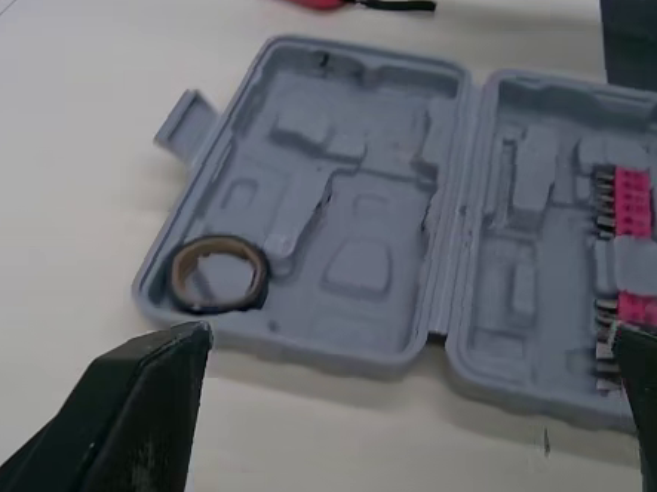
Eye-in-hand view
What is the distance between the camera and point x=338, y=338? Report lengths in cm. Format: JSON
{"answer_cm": 24.0}

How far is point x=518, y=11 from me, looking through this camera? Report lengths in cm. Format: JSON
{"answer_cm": 41.2}

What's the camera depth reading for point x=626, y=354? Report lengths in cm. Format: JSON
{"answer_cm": 9.4}

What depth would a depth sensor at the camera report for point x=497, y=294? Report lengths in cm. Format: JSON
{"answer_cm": 25.1}

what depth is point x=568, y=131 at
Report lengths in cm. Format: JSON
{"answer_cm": 32.3}

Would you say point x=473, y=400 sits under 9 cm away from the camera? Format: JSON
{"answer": false}

